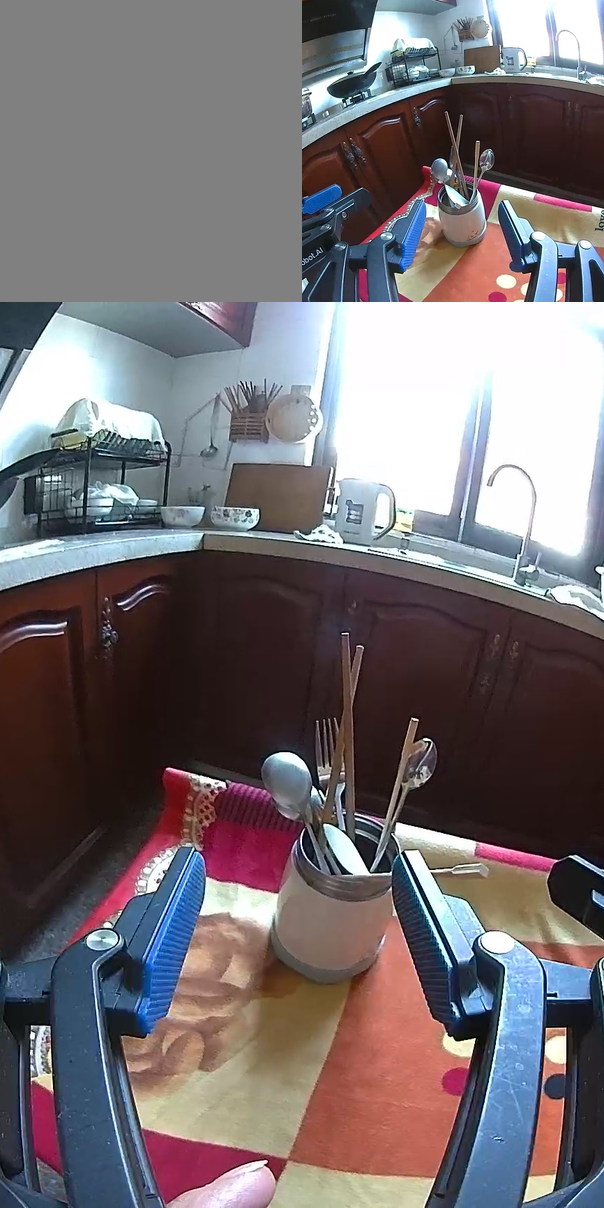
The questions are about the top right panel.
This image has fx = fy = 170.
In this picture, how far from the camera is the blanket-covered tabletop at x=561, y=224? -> About 29.7 centimetres from the camera.
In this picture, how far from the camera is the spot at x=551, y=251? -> About 5.9 centimetres from the camera.
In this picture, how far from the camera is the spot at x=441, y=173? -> About 35.5 centimetres from the camera.
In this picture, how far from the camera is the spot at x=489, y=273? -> About 26.3 centimetres from the camera.
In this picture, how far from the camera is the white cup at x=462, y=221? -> About 29.6 centimetres from the camera.
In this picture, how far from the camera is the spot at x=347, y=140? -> About 64.5 centimetres from the camera.
